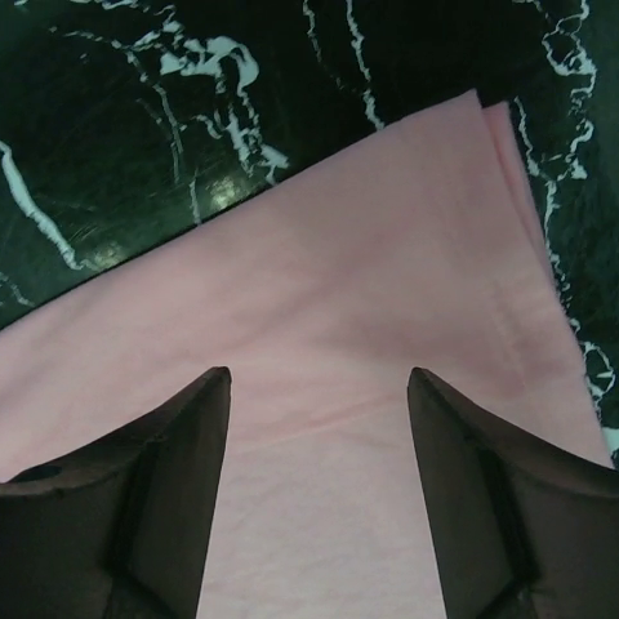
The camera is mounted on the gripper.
The horizontal offset in the image from the tool tip to the pink cloth at pixel [393, 258] is 0.027 meters to the right.
In the gripper's forward direction, the gap from the tips to the pink cloth at pixel [393, 258] measures 0.052 meters.
